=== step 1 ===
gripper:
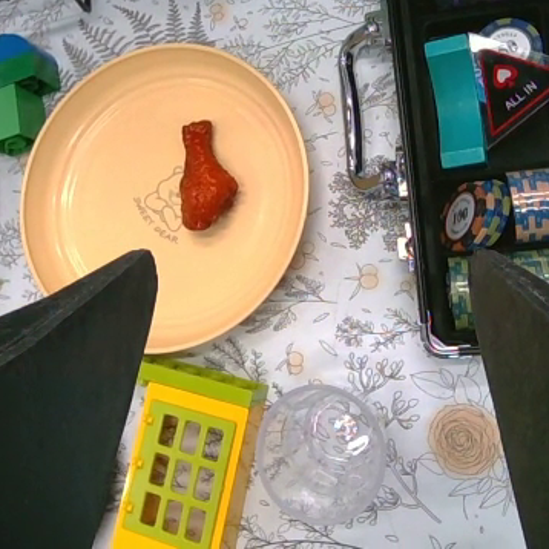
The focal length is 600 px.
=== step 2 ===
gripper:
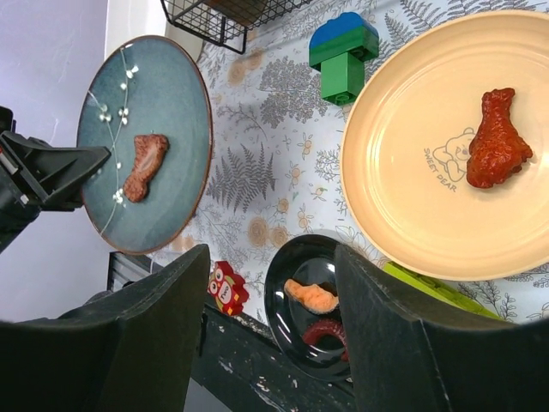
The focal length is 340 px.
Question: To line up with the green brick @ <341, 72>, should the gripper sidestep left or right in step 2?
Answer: Right

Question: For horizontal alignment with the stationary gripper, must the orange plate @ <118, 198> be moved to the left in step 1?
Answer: No

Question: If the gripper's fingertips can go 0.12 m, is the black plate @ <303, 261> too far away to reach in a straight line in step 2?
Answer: Yes

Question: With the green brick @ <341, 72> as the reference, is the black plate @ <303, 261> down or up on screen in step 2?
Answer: Down

